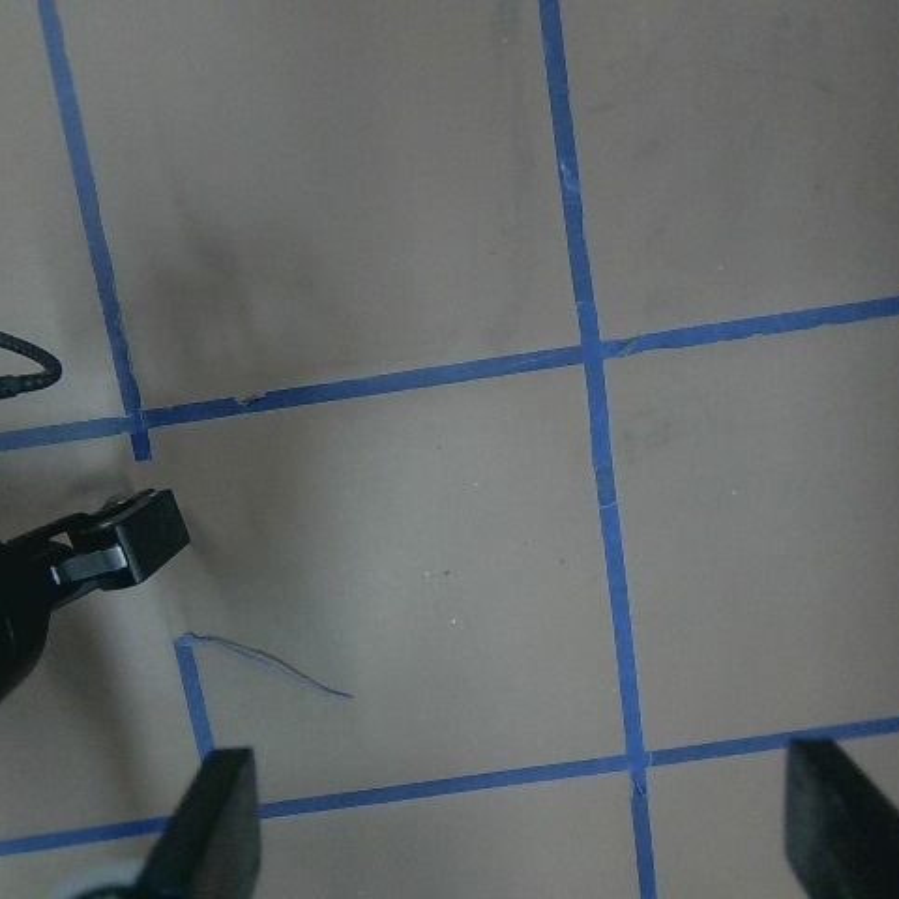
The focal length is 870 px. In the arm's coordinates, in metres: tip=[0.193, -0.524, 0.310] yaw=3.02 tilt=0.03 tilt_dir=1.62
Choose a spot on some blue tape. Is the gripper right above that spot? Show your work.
Blue tape: at (120, 338)
Going straight down, the gripper lands at: (475, 483)
Offset right in the picture ≈ -0.183 m
Offset up in the picture ≈ 0.082 m
Picture right, in the arm's axes = (cos(yaw), sin(yaw)) = (cos(3.02), sin(3.02)) = (-0.993, 0.121)
Picture up, in the arm's axes = (-sin(yaw), cos(yaw)) = (-0.121, -0.993)
Move = offset right × picture right + offset up × picture up = -0.183 × (-0.993, 0.121) + 0.082 × (-0.121, -0.993) = (0.172, -0.104) m
Goal = tip + move = (0.193, -0.524) + (0.172, -0.104) = (0.365, -0.628) m
Length of the move = √(0.172² + (-0.104)²) = 0.201 m
Lined up (within 0.02 m)? 0.201 ≥ 0.02, so no
